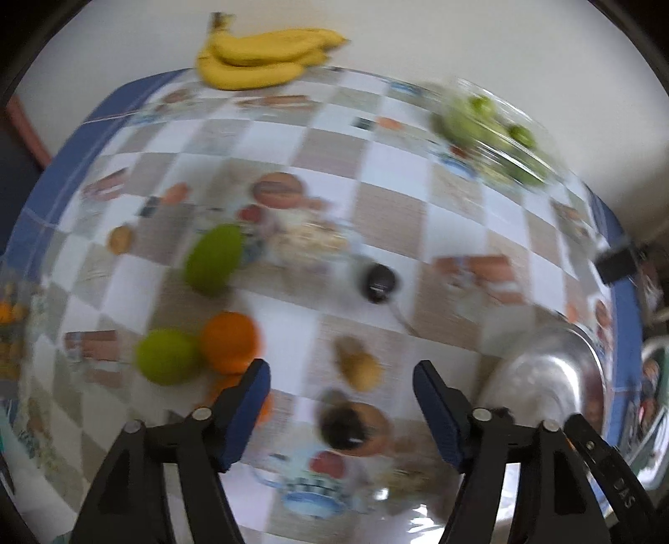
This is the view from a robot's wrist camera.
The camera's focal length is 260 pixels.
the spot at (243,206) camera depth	20cm.
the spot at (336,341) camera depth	18cm.
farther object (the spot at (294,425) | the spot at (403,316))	The spot at (403,316).
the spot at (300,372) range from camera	17cm.
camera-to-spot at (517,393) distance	18cm.
